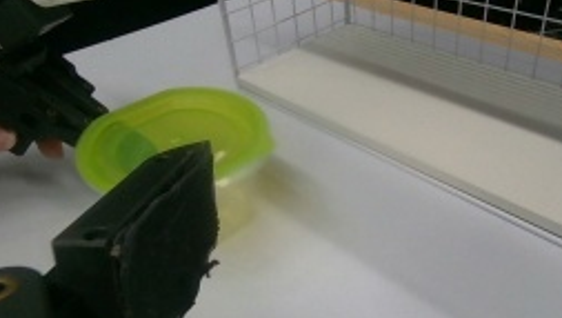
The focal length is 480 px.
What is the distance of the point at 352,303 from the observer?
9.91 inches

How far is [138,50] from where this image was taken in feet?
1.806

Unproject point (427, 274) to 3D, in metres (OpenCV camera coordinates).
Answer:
(0.081, 0.064, 0.258)

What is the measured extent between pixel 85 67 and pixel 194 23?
0.140 meters

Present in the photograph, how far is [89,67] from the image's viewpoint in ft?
1.718

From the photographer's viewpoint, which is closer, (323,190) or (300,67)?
(323,190)

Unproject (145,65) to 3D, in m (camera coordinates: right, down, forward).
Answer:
(-0.136, -0.096, 0.517)

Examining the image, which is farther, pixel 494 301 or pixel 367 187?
pixel 367 187

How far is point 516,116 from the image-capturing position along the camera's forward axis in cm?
34.2

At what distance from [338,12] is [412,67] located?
15.9 centimetres

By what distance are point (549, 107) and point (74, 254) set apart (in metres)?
0.369

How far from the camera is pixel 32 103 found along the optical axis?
300 millimetres

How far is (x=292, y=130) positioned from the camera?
0.389 m

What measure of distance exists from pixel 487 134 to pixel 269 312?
19.7 centimetres

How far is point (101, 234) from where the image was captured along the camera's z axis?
0.222 ft

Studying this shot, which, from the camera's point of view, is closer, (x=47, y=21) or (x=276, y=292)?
(x=276, y=292)

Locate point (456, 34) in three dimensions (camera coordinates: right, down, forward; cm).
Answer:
(17.7, -12.6, 46.6)

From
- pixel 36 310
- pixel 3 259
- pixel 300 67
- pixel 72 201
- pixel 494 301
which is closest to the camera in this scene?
pixel 36 310

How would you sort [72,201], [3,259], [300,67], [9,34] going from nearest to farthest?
[9,34]
[3,259]
[72,201]
[300,67]

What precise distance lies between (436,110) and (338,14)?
22.7cm

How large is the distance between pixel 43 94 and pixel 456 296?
0.868 ft

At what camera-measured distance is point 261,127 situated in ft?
0.966

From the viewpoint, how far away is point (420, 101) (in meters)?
0.376
